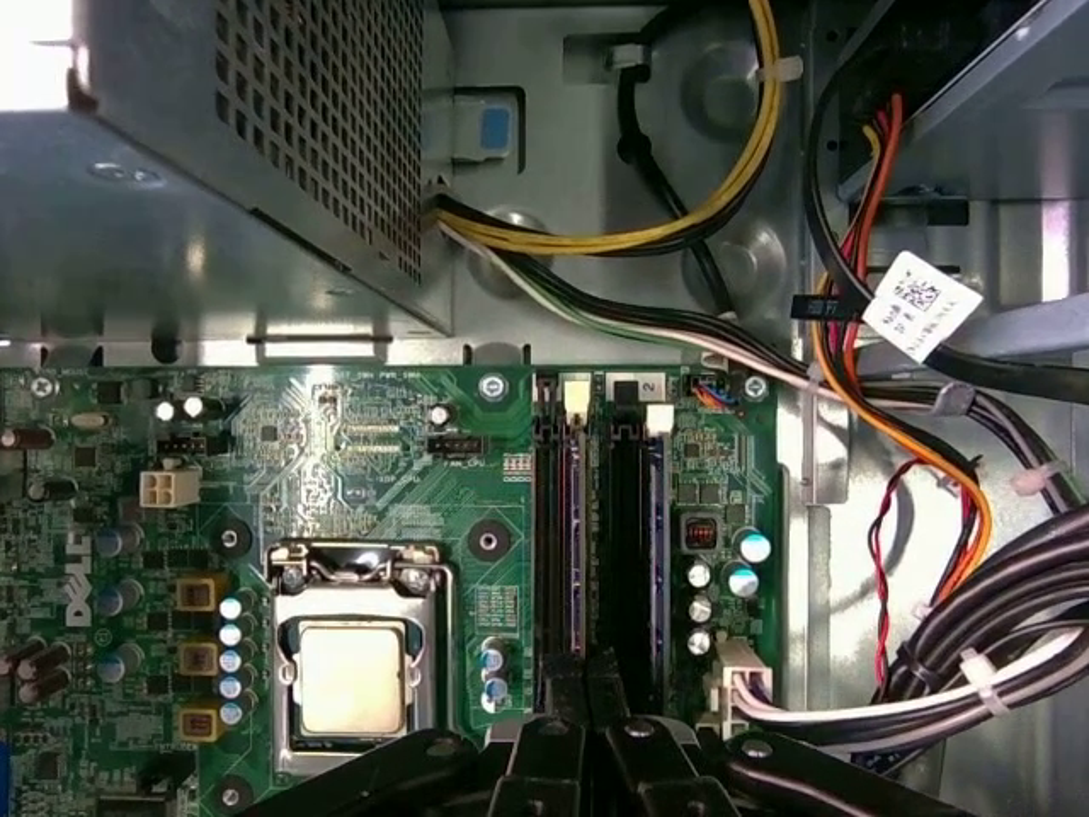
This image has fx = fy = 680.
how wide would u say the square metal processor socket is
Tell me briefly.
Close to 3.0 cm.
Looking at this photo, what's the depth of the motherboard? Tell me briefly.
18.9 cm.
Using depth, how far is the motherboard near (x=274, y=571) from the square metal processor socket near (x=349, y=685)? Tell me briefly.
Just about 3.8 cm.
